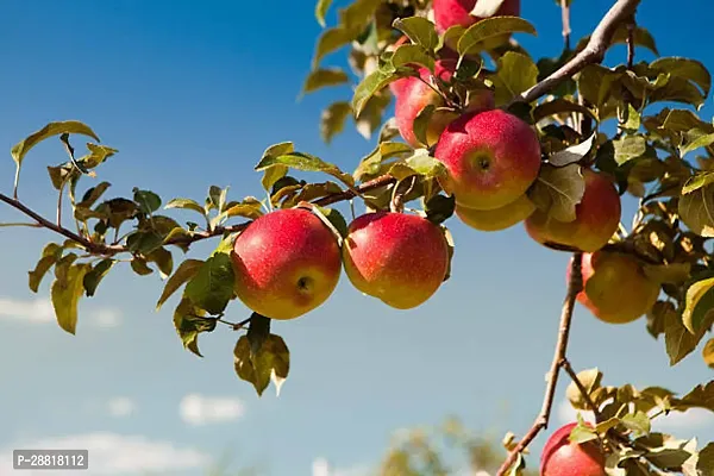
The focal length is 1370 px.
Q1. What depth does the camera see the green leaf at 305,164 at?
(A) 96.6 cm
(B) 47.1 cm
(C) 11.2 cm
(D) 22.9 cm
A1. A

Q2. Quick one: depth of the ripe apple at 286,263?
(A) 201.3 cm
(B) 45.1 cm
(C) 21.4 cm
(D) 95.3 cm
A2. D

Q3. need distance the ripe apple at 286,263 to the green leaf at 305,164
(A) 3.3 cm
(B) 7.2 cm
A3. B

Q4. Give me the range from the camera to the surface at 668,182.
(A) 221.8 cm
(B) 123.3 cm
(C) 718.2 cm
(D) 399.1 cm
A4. B

